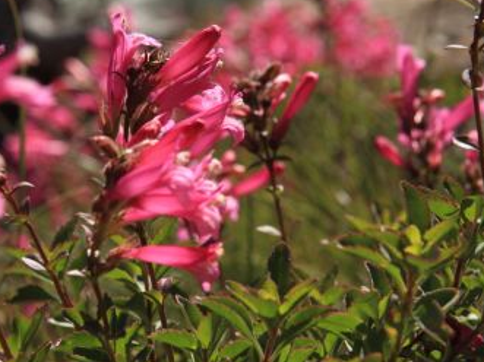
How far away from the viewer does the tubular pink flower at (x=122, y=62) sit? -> 51.8 cm from the camera.
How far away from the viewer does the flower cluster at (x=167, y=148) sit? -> 47.5 cm from the camera.
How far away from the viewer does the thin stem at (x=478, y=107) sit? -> 55.5 cm from the camera.
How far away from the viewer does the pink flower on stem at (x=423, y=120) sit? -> 67.6 cm from the camera.
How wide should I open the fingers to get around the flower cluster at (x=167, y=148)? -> 4.4 cm wide.
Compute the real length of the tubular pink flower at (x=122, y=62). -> I'd put the tubular pink flower at (x=122, y=62) at 3.5 cm.
